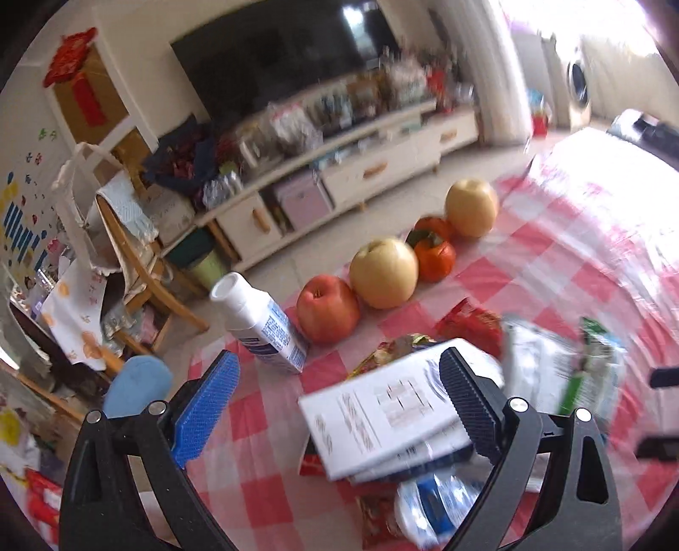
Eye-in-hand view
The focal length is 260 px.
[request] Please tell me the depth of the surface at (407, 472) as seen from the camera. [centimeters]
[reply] roughly 13.4 centimeters
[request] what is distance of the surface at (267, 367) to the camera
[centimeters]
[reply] roughly 32.4 centimeters
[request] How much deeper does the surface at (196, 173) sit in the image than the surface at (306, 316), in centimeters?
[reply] roughly 76.9 centimeters
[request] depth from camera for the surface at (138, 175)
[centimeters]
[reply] roughly 107.7 centimeters
